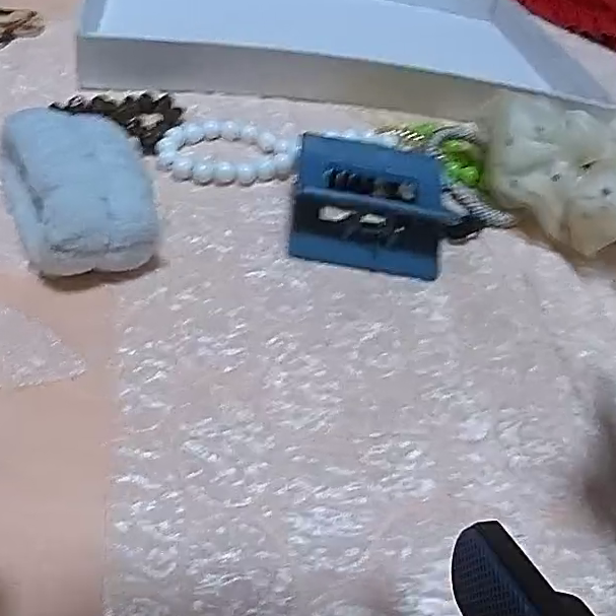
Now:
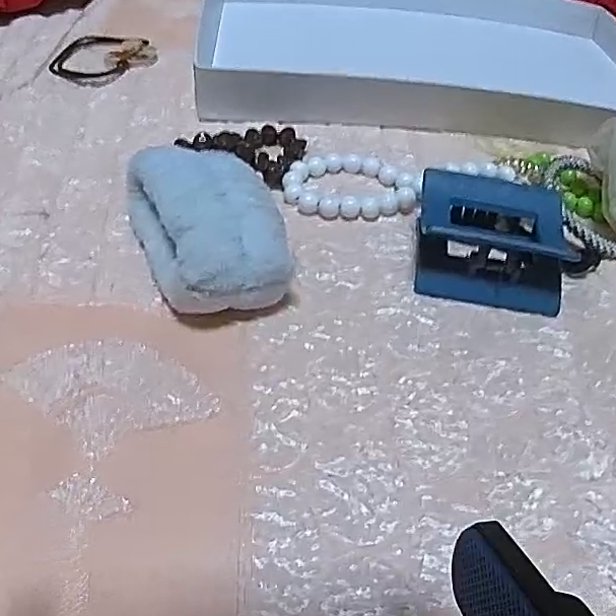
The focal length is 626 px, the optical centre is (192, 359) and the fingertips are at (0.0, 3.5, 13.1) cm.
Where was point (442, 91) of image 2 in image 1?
[328, 63]
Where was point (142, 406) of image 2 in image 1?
[4, 368]
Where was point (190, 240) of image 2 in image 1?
[55, 200]
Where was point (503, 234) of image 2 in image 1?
[381, 199]
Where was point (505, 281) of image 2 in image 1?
[382, 245]
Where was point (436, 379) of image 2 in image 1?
[308, 340]
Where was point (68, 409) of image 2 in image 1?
out of view
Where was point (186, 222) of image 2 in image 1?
[52, 182]
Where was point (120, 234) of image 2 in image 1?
out of view
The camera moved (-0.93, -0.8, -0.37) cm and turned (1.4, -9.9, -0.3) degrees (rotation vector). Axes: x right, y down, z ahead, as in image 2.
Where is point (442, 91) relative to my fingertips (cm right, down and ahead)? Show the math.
Same point in image 1: (328, 63)
Lens distortion: too large to triangulate
Estimated depth ≈ 28.8 cm
Right of the camera ≈ 13.1 cm
Down from the camera ≈ -14.0 cm
From the fingertips = (right, down, depth) - fingertips = (13.1, -14.0, 28.8) - (0.0, 3.5, 13.1) = (13.1, -17.5, 15.7) cm
If I closed now, would that point be between the fingertips? no
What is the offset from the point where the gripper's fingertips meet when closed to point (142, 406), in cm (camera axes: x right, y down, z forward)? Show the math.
Same point in image 1: (4, 368)
Lens distortion: too large to triangulate
Estimated depth ≈ 20.9 cm
Right of the camera = (x - centre x) * depth / focal length = (142 - 192) * 20.9 / 626 = -1.7 cm
Down from the camera = (y - centre y) * depth / focal length = (406 - 359) * 20.9 / 626 = 1.6 cm
From the fingertips = (right, down, depth) - fingertips = (-1.7, 1.6, 20.9) - (0.0, 3.5, 13.1) = (-1.7, -1.9, 7.8) cm
If I closed now, would that point be between the fingertips? no
